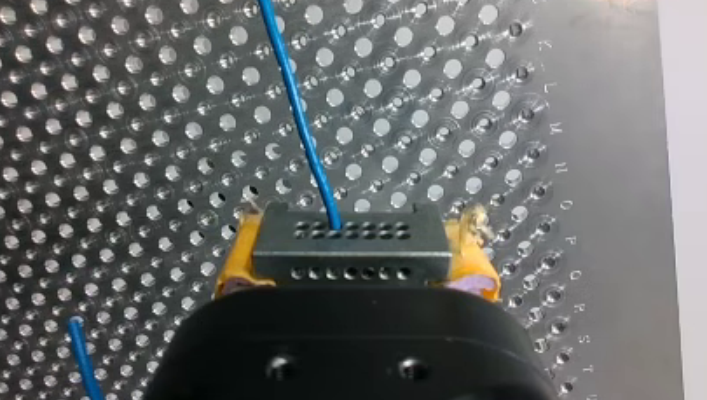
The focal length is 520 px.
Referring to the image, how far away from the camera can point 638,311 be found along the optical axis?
280 mm

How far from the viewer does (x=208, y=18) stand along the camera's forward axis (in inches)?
10.28

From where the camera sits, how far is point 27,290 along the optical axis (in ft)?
1.084

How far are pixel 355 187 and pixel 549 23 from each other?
0.398 ft

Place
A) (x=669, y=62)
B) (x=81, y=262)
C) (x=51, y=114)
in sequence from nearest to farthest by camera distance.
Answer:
(x=669, y=62) → (x=51, y=114) → (x=81, y=262)

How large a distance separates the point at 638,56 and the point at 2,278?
38.1 cm

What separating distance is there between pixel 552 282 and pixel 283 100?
17.2 centimetres

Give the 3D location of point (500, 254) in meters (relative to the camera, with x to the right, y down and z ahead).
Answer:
(0.078, 0.029, 0.280)

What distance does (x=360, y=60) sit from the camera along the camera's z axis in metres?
0.257

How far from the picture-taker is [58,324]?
0.336m

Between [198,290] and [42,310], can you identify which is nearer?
[198,290]

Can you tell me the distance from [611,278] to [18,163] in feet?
1.102

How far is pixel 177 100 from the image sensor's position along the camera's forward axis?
277 millimetres

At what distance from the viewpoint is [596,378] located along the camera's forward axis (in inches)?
11.68

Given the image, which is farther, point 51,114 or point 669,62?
point 51,114

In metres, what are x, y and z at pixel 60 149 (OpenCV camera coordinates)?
(-0.165, -0.029, 0.295)

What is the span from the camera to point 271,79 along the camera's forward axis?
267 mm

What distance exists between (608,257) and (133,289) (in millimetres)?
271

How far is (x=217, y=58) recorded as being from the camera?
0.267m

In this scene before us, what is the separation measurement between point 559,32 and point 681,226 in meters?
0.119

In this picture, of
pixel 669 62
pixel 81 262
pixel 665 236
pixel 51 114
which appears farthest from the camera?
pixel 81 262

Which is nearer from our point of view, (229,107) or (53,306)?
(229,107)

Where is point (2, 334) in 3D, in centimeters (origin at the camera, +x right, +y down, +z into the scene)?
(-23.3, 8.9, 34.5)
